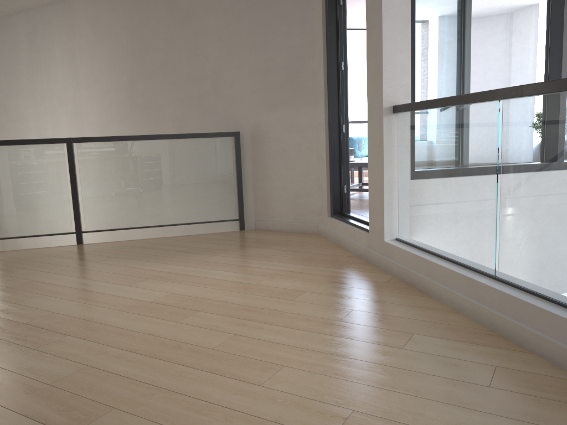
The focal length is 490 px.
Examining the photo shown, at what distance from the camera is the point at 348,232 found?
396 cm

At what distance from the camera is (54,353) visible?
221cm

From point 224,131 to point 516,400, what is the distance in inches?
157

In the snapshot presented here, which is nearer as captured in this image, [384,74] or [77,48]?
[384,74]

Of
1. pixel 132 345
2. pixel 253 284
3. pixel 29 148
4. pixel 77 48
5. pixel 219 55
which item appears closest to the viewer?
pixel 132 345

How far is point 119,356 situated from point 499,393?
1532mm

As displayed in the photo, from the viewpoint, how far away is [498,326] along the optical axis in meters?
2.23

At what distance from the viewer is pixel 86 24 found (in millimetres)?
5878

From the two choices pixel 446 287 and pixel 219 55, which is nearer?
pixel 446 287

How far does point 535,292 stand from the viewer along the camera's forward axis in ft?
6.98

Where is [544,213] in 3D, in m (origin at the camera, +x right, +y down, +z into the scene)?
(1.09, 0.00, 2.04)

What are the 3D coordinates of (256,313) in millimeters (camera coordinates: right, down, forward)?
(-143, 538, 2613)

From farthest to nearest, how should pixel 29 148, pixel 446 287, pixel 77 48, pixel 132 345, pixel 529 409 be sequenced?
pixel 77 48
pixel 29 148
pixel 446 287
pixel 132 345
pixel 529 409

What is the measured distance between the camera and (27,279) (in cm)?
347

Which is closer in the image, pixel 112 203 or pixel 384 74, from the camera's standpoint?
pixel 384 74

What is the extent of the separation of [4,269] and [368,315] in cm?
288

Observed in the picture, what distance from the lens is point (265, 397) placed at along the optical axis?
5.78 ft

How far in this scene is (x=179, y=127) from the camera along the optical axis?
212 inches

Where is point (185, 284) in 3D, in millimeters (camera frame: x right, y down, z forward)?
(-638, 468, 3207)

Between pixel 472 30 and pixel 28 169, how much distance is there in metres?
3.90

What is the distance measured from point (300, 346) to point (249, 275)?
1217 mm

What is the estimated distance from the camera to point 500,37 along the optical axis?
3532 mm

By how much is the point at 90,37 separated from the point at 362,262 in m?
4.44
